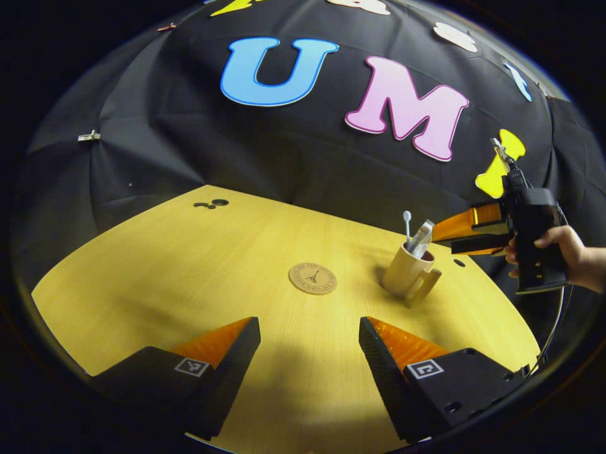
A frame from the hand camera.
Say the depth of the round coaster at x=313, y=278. 34.3 cm
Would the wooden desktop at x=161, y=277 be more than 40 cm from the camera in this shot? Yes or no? No
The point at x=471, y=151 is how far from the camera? 44.0 cm
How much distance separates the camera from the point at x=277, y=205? 65.0 cm
